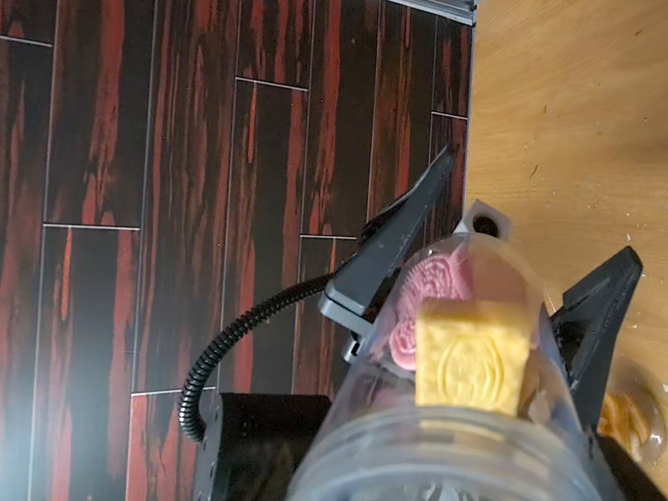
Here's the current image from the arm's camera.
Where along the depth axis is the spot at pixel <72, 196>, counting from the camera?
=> Estimated at 28.5 inches.
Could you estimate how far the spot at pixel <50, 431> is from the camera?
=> It's roughly 29.5 inches from the lens.
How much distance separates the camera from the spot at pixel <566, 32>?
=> The spot at pixel <566, 32> sits about 18.3 inches away.
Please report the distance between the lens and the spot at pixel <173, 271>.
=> Estimated at 29.6 inches.
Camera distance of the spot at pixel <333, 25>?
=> Approximately 29.4 inches.
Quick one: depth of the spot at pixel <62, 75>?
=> I'd say 27.9 inches.
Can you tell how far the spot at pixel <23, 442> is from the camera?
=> Roughly 29.4 inches from the viewpoint.
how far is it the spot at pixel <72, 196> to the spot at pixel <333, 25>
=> My estimate is 18.2 inches.
